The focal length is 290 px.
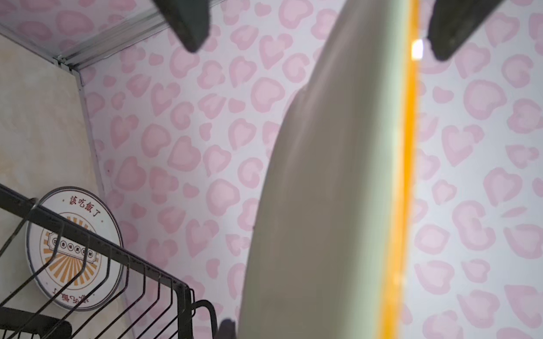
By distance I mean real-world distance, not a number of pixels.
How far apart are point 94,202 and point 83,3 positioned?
0.379 metres

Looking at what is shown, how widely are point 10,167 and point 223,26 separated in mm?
472

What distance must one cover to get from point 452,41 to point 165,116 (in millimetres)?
636

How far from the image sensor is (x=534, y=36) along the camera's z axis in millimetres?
567

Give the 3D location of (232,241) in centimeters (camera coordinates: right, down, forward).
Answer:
(-8.1, 13.6, 58.7)

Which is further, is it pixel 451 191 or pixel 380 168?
pixel 451 191

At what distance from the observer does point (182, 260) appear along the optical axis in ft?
1.946

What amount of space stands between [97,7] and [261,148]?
0.443m

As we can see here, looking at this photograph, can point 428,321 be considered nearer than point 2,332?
No

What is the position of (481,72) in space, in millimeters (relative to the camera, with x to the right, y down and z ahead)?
(396, -173, 572)

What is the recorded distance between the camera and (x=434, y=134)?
0.569 m

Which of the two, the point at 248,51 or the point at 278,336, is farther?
the point at 248,51

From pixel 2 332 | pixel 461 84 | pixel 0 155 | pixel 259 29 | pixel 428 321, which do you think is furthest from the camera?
pixel 259 29

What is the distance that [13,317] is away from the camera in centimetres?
31.6

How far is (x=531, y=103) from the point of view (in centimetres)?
55.4

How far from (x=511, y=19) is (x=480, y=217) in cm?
35.8

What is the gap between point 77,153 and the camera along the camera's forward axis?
0.572 m

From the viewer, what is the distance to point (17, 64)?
19.62 inches

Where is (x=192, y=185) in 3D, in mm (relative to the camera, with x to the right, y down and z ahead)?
(-170, 33, 612)

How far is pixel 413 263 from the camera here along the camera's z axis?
54.3 centimetres

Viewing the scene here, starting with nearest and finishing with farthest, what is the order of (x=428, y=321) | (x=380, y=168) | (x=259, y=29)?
1. (x=380, y=168)
2. (x=428, y=321)
3. (x=259, y=29)

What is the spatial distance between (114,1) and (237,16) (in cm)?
25.8

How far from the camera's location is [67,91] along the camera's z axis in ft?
1.974
